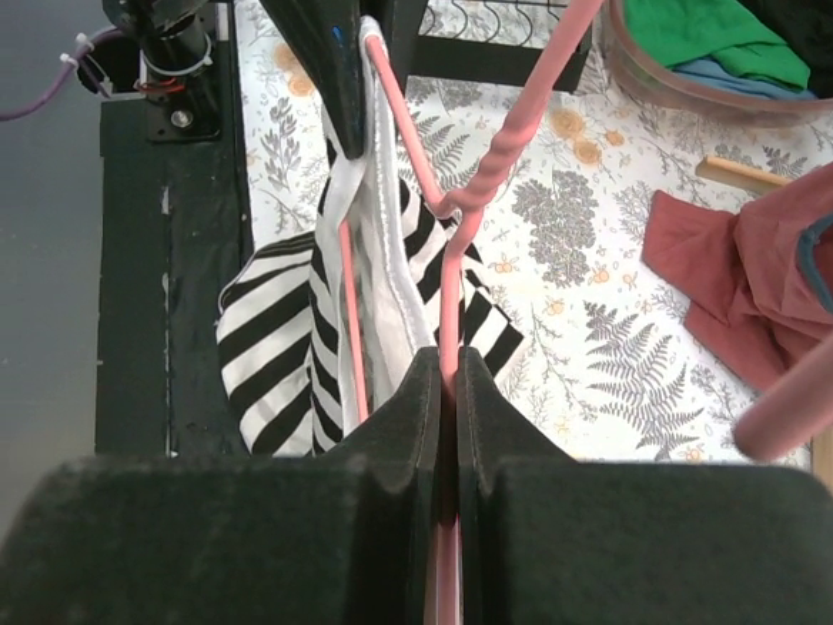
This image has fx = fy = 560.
* **the floral table cover at pixel (x=614, y=378) approach depth from the fingertips:** 0.19 metres
* **the floral table cover at pixel (x=614, y=378) left/right of gripper:** right
